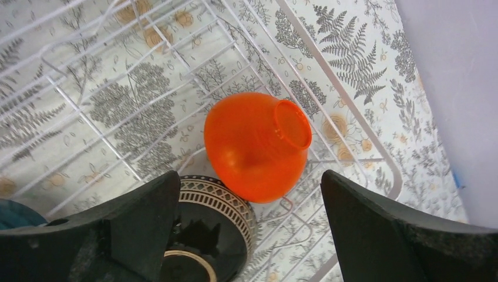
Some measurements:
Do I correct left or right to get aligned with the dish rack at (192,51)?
Left

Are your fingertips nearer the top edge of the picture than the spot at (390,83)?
No

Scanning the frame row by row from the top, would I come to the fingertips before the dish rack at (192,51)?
No

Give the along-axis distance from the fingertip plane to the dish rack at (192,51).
19.2 centimeters

